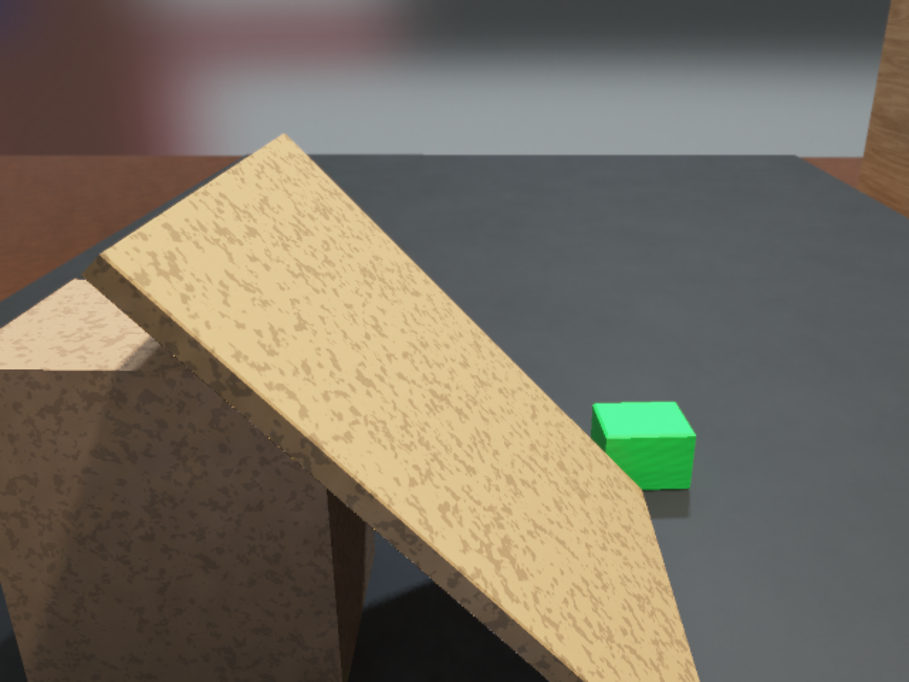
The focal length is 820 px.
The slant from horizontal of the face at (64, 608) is 90 degrees.
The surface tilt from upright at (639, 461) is 0 degrees.
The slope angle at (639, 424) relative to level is 0 degrees.
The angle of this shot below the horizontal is 23 degrees.
